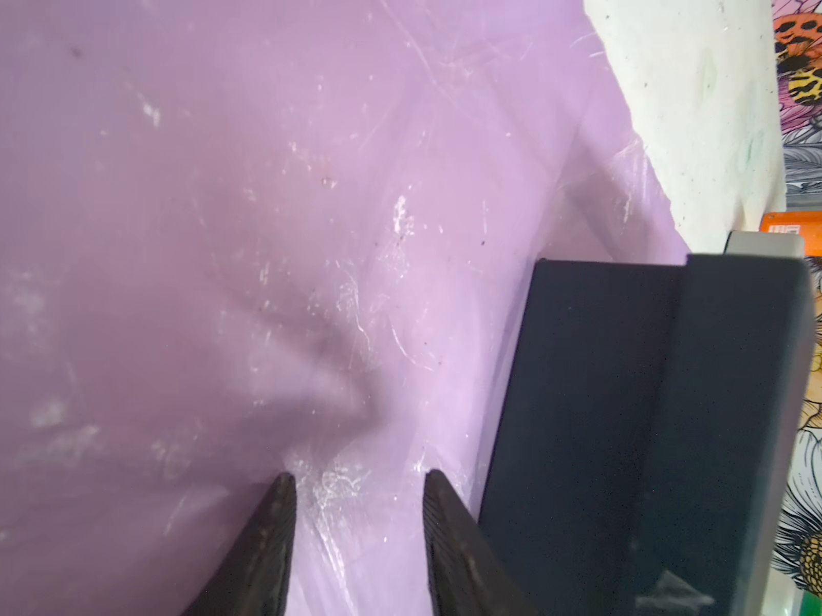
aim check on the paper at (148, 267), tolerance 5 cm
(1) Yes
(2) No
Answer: (2)
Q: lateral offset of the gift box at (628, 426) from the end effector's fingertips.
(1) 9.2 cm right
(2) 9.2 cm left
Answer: (1)
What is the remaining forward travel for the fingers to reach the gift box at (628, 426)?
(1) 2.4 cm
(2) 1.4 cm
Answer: (1)
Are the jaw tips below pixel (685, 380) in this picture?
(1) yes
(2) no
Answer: (1)
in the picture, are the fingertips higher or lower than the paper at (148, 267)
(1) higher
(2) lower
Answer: (2)
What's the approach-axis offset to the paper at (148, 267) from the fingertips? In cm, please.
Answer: 0.6 cm.
